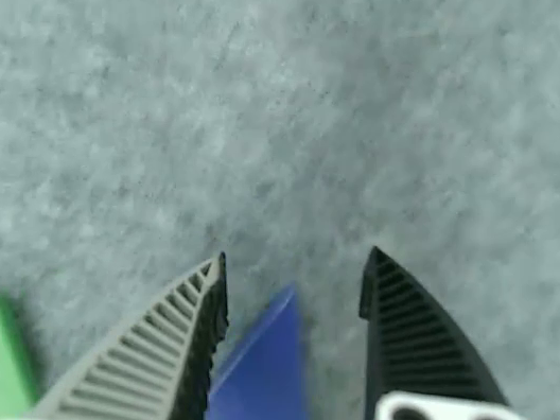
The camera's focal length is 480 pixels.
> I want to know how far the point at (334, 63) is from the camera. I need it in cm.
Its depth is about 13.8 cm.
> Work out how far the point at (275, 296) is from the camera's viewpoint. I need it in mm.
It's 137 mm away.
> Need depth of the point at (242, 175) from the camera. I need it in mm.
The depth is 134 mm.
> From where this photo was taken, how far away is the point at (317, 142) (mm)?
I'd estimate 137 mm.
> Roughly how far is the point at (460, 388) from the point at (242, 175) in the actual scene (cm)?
Around 7.7 cm.
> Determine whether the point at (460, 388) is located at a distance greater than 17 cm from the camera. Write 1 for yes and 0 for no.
0
